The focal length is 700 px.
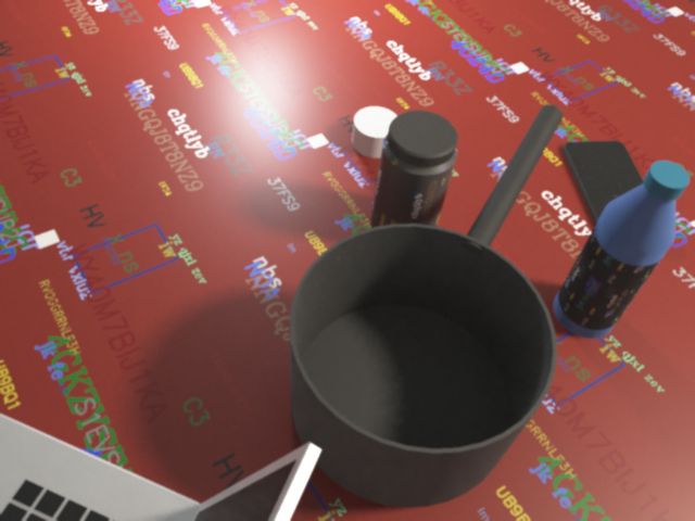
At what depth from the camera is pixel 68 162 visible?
0.754 m

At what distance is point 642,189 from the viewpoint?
555mm

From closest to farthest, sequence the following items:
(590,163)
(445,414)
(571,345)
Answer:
1. (445,414)
2. (571,345)
3. (590,163)

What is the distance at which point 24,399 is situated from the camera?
0.584 meters

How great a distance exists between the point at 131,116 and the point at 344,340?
0.378m

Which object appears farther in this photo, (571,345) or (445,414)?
(571,345)

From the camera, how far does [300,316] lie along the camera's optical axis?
56.3 cm

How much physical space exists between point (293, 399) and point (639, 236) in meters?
0.305

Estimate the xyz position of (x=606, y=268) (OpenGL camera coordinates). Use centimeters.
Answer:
(21.9, -0.7, -59.6)

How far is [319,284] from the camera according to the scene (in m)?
0.581

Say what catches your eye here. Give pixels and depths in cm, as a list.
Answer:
- jar [414,169]: 62.8 cm
- pot [421,351]: 64.1 cm
- cap [370,130]: 77.8 cm
- bottle [621,253]: 57.6 cm

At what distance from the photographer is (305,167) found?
2.555ft

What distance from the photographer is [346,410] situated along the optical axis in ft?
1.963

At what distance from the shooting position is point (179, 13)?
3.072 feet

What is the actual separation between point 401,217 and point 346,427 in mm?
258

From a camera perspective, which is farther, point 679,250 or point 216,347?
point 679,250

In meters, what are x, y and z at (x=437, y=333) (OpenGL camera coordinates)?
(0.083, -0.068, -0.654)

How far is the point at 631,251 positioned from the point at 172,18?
2.167ft
